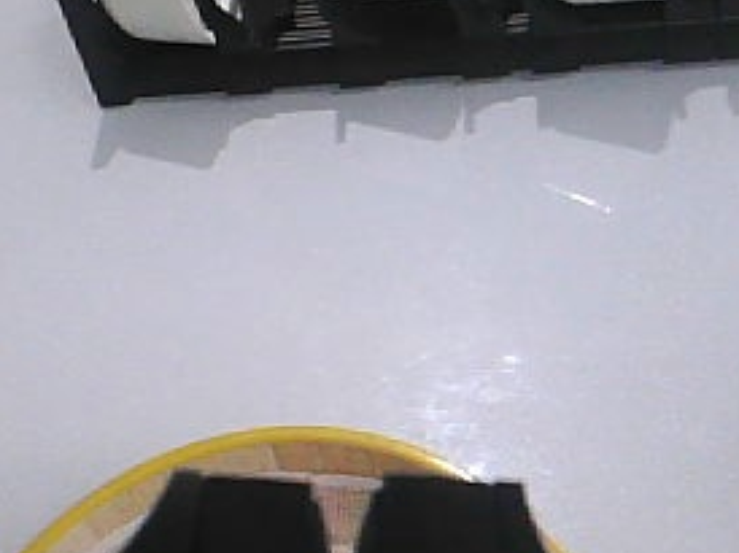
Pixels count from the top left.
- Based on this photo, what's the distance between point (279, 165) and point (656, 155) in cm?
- Approx. 17.6 centimetres.
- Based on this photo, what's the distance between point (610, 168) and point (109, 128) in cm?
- Approx. 25.0 centimetres.
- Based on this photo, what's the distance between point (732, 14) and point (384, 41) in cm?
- Approx. 16.3 centimetres.
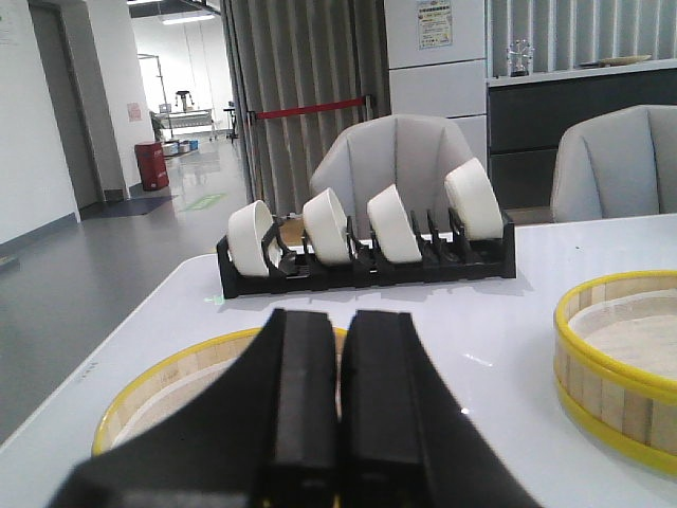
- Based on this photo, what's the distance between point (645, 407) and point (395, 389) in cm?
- Approx. 34.1 centimetres.
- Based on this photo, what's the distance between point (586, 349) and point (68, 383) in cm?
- Approx. 50.5 centimetres.
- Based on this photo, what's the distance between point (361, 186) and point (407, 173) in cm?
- Approx. 14.9 centimetres.
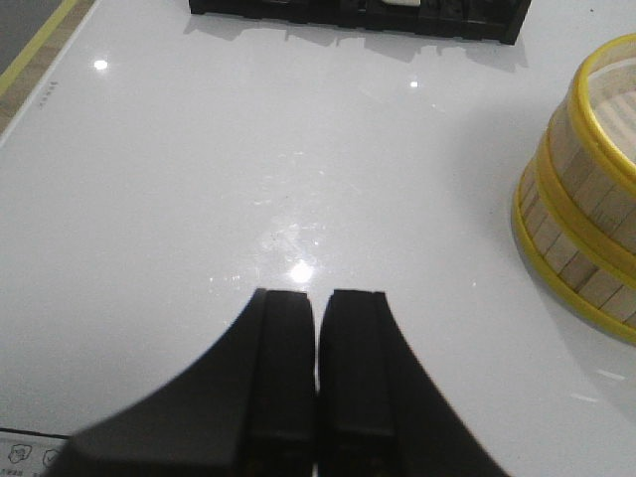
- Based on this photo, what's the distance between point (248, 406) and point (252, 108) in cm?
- Approx. 46.7 centimetres.
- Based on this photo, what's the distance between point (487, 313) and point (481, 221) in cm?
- Approx. 9.1 centimetres.
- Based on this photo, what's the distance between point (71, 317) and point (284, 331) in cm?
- Approx. 32.2 centimetres.
